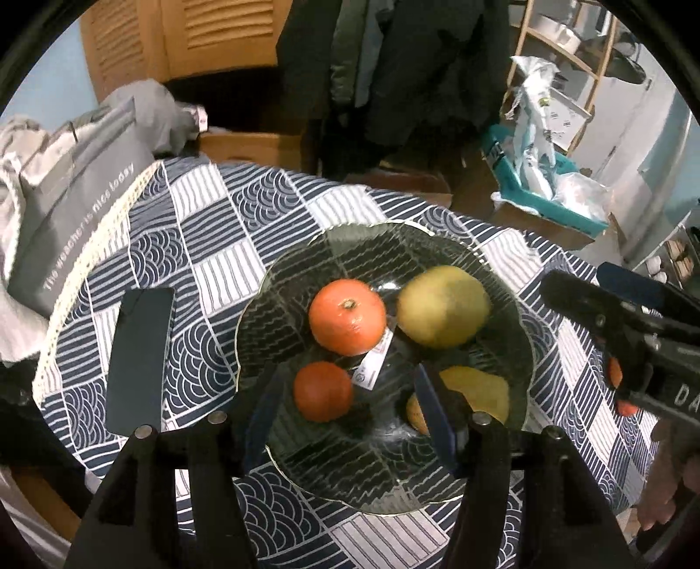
A vertical partition drawn in the image halfway between the paper tag at <372, 363> and the dark phone at <138, 359> splits the picture in two. Which part holds the paper tag at <372, 363>: right or left?
right
Going to the large orange fruit at <348, 316> after the dark phone at <138, 359>, would the gripper head left or right?
right
